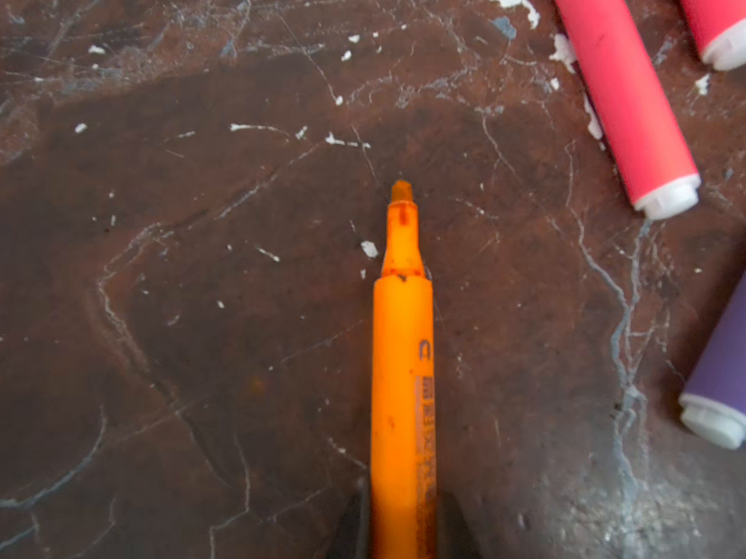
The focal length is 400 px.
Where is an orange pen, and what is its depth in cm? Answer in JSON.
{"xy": [404, 440], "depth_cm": 8.9}
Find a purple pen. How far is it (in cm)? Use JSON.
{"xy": [736, 379], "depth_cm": 9.0}
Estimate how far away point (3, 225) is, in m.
0.117
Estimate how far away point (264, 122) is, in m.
0.120
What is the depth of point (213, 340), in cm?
10.9
